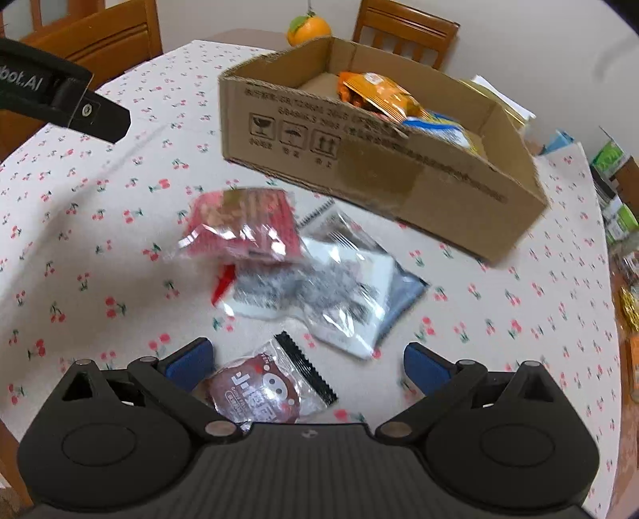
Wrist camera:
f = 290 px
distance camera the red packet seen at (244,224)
about 149 millimeters
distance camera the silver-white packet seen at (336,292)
about 158 millimeters
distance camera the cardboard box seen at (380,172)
about 192 millimeters
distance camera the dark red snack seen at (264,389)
about 140 millimeters
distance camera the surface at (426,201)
about 196 millimeters
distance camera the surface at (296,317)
about 167 millimeters
